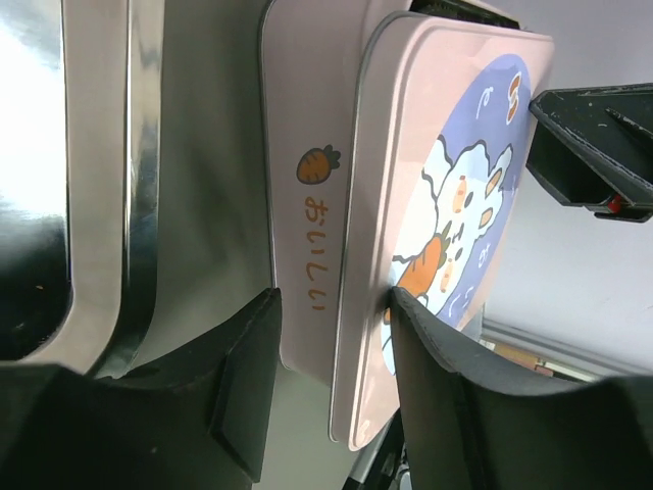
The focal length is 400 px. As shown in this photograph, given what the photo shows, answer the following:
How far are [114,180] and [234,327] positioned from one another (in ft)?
0.161

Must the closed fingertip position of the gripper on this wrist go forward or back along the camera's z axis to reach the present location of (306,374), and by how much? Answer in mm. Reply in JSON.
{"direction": "forward", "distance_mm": 34}

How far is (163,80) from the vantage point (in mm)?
111

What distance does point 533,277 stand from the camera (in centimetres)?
61.7

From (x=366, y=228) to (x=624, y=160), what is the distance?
162mm

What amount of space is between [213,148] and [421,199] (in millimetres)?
74

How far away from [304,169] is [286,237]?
0.102ft

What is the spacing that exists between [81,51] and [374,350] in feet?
0.423

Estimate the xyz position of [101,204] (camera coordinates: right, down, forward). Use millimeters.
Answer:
(-60, -11, 102)

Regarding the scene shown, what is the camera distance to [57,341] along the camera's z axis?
4.04 inches

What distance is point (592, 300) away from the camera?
0.592 m

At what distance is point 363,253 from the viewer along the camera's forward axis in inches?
5.24

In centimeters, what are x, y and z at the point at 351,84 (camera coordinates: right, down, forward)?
(0.6, -5.0, 12.3)

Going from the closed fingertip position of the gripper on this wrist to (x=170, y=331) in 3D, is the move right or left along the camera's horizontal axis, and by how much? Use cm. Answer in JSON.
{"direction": "left", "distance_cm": 5.6}

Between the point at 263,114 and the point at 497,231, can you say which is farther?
the point at 497,231

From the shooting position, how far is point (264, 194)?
6.29 inches

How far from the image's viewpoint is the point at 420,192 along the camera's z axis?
140 mm

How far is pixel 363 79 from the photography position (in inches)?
4.58

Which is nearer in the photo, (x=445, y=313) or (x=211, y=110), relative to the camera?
(x=211, y=110)

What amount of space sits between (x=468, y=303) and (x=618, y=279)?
1.376 feet

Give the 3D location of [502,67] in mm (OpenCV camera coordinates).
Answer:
(70, -73, 163)

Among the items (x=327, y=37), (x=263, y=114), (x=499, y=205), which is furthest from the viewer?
(x=499, y=205)

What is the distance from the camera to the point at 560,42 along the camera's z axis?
372mm

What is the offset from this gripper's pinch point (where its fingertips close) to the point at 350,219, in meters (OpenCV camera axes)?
(0.005, -0.028, -0.016)

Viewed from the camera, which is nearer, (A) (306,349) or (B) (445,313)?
(A) (306,349)

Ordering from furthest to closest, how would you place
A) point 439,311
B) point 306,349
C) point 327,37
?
point 439,311 → point 306,349 → point 327,37

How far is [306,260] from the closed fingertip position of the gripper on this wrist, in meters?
0.020
